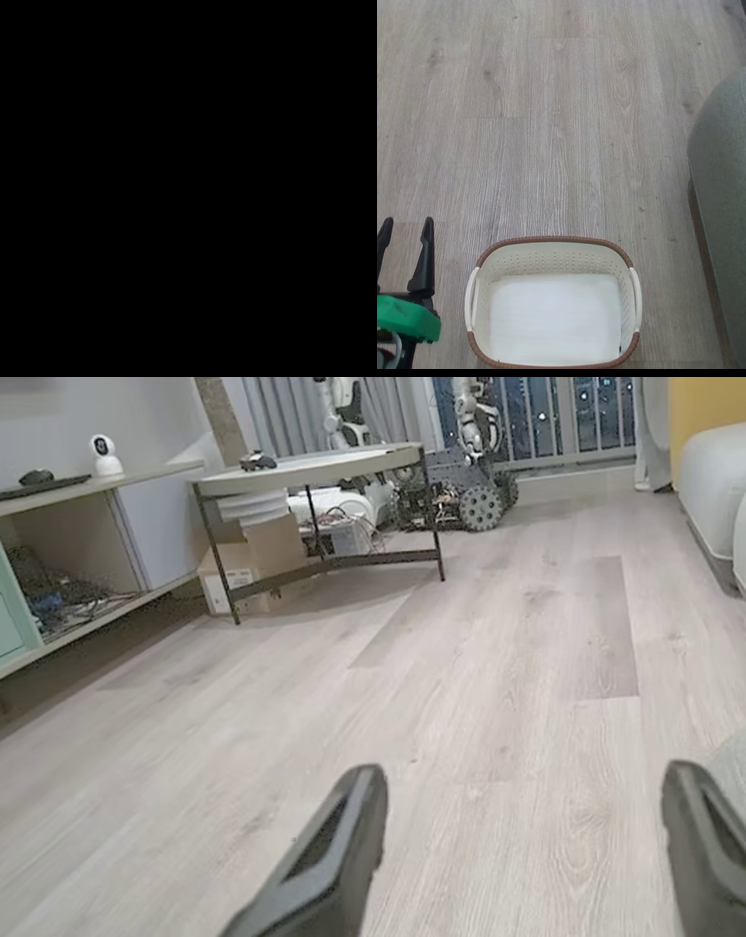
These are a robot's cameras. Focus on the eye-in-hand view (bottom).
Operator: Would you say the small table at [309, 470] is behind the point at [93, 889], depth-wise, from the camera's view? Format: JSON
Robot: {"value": true}
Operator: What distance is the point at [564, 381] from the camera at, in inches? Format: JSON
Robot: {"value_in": 141.3}
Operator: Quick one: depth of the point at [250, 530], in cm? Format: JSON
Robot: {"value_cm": 237.9}
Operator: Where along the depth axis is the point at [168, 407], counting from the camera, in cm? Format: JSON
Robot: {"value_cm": 300.6}
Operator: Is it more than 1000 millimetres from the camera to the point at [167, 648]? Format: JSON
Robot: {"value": true}
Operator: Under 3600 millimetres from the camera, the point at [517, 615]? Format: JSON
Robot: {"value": true}
